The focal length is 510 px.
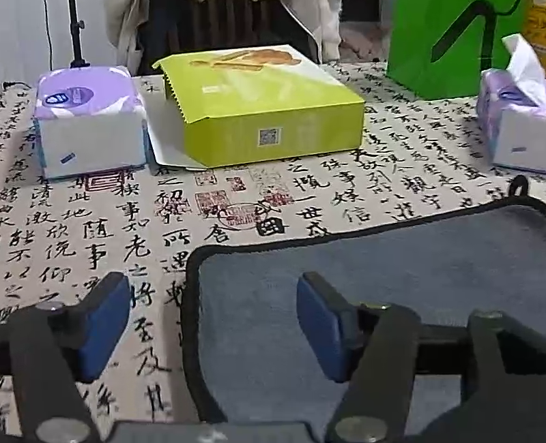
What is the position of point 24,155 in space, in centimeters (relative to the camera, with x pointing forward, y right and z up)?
(47.2, -25.2, 6.4)

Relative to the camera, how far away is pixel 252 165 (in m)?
0.469

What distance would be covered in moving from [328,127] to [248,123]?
0.261ft

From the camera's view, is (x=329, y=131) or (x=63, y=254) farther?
(x=329, y=131)

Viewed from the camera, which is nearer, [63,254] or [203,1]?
[63,254]

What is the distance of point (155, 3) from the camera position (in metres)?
1.228

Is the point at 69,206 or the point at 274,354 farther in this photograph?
the point at 69,206

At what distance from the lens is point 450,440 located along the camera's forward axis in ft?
0.195

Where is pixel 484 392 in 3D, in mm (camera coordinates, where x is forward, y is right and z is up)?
(70, 32, -26)

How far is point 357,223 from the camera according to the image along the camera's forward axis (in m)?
0.395

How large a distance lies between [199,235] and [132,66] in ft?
3.599

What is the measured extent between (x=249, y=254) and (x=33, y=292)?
0.483 feet

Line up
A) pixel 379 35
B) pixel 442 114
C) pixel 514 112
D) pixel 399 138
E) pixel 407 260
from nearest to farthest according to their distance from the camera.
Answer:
pixel 407 260, pixel 514 112, pixel 399 138, pixel 442 114, pixel 379 35

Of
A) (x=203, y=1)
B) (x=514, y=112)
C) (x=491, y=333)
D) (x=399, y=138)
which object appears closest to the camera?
(x=491, y=333)

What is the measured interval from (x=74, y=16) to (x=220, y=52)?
120.8 centimetres

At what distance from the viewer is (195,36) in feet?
4.406

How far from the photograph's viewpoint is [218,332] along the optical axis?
279mm

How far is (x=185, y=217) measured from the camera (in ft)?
1.294

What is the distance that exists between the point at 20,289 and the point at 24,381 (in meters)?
0.275

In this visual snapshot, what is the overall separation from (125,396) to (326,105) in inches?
12.43

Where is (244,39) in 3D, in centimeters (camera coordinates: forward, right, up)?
(140.2, -7.6, 52.3)

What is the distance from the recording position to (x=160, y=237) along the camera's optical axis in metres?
0.370

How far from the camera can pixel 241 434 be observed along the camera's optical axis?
62 mm
